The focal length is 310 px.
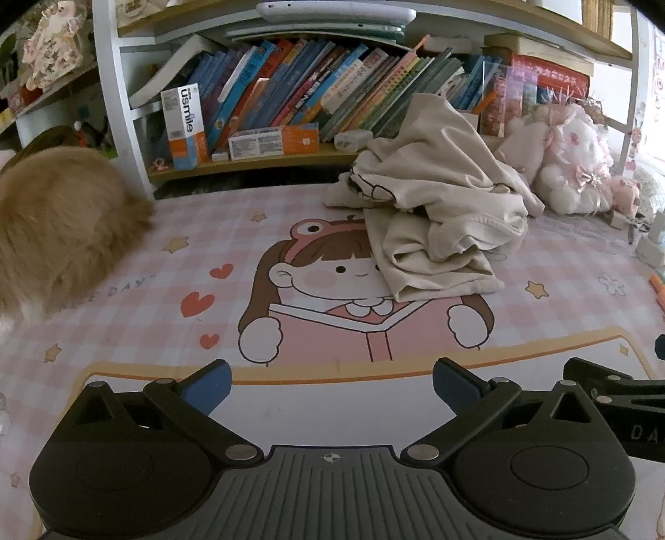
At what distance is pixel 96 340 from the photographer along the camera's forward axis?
22.8cm

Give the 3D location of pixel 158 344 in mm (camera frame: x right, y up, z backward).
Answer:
(-143, -48, -224)

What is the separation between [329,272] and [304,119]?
33.4 centimetres

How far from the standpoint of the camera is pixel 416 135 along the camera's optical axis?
293mm

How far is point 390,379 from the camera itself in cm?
19.3

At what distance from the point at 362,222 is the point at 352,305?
0.138 meters

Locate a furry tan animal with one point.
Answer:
(54, 232)

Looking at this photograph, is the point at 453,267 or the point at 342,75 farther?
the point at 342,75

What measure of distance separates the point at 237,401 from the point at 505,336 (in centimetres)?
19.8

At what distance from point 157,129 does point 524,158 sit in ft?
2.108

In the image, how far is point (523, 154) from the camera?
1.228 feet

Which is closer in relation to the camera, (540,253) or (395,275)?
(395,275)

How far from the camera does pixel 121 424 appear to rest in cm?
6.0

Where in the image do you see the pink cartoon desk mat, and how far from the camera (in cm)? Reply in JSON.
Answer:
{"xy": [208, 249], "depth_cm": 32.9}

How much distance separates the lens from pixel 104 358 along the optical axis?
21.2cm

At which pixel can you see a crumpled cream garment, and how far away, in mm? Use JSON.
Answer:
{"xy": [437, 216], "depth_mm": 266}

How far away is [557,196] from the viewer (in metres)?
0.349

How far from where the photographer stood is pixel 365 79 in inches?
17.24

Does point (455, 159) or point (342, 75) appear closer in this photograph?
point (455, 159)

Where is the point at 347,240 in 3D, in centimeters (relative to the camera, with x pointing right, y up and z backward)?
(1.5, 4.8, -32.4)

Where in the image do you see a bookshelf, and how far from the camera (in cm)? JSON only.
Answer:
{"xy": [291, 95], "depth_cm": 44.2}
